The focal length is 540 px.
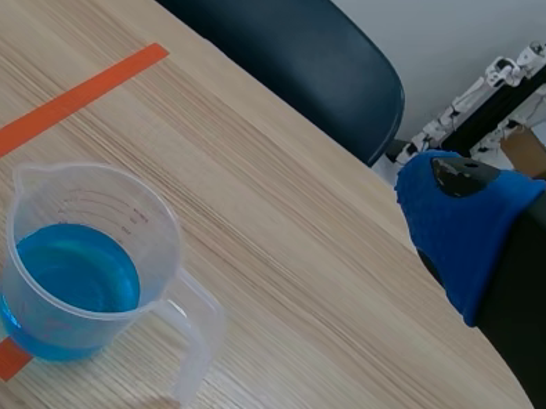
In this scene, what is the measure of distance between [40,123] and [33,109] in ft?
0.047

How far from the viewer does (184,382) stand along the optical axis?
342mm

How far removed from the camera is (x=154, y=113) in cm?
47.5

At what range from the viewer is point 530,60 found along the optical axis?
63.23 inches

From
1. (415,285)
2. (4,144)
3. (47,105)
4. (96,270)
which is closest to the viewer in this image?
(96,270)

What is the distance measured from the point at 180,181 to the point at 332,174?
17.8cm

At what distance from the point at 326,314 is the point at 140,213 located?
0.194 metres

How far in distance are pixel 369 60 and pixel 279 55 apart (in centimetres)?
10.4

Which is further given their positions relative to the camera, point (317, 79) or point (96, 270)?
point (317, 79)

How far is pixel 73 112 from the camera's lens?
42.6cm

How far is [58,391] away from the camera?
30.4 centimetres

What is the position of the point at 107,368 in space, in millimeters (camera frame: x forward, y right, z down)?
(327, -100, 98)

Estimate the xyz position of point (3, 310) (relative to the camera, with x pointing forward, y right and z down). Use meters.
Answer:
(0.296, -0.150, 0.059)

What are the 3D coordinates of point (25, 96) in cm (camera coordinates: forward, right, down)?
(41.1, -19.7, -8.6)

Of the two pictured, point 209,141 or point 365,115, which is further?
point 365,115

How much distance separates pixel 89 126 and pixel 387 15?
4.099ft

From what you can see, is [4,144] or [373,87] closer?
[4,144]

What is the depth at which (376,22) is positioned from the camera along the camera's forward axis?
4.915 ft

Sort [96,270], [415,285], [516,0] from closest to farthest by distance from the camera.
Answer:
[96,270] < [415,285] < [516,0]

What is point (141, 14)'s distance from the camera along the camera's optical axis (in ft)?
1.820

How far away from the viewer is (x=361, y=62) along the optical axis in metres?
0.619

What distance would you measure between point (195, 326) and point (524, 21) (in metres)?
1.697

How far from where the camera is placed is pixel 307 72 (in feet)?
2.058
